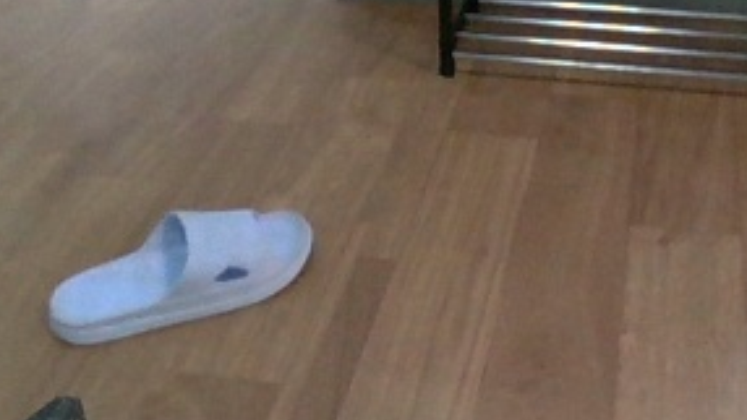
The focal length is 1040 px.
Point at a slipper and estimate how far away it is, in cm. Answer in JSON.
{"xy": [207, 262], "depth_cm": 91.4}
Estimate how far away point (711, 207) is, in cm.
104.8
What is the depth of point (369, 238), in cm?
101.7
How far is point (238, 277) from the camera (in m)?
0.93
